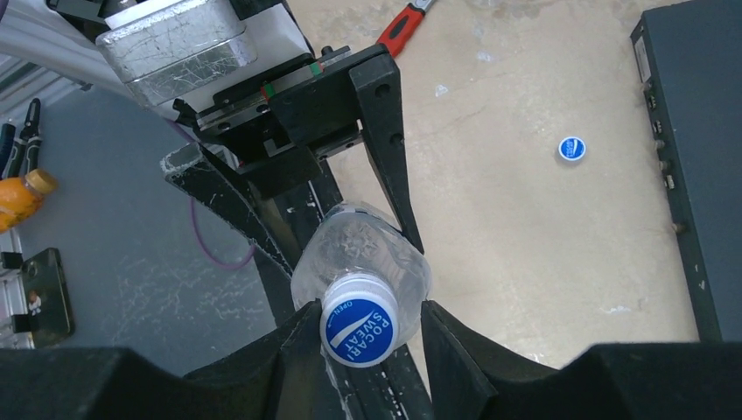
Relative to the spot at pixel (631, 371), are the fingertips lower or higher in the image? Higher
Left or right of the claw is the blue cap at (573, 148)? Right
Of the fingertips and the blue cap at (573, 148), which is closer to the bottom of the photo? The fingertips
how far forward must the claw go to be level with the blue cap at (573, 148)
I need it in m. 0.288 metres
